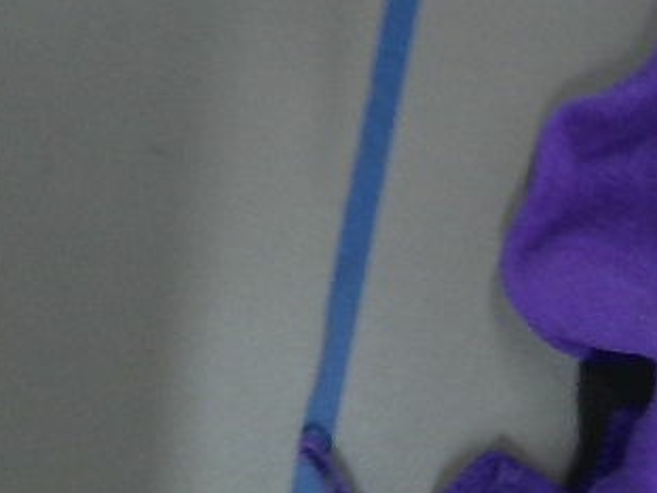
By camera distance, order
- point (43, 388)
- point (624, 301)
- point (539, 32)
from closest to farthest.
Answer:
point (624, 301) < point (539, 32) < point (43, 388)

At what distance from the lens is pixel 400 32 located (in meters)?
0.282

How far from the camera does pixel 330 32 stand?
28.3cm

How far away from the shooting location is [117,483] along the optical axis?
0.309 m

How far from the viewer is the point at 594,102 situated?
27.2 cm

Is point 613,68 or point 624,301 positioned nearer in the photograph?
point 624,301

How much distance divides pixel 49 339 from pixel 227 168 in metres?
0.074

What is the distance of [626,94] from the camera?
0.887 feet

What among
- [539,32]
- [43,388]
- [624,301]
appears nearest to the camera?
[624,301]

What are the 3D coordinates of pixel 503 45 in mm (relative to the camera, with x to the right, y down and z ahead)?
(51, -59, 282)

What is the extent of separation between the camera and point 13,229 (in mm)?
297

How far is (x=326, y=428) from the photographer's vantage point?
304 mm

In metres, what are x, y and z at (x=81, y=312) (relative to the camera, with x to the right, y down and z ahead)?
(-0.073, 0.019, 0.300)

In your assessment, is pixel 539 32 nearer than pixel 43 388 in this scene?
Yes

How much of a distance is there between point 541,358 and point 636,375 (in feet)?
0.100

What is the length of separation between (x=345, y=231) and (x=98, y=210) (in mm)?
72

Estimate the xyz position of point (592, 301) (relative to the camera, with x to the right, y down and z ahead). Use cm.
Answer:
(7.1, 1.5, 25.8)

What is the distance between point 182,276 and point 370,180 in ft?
0.205

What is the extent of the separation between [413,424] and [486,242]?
0.061 meters

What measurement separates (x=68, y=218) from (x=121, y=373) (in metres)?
0.049

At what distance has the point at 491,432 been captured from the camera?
303mm

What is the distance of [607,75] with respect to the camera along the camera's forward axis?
0.282 m
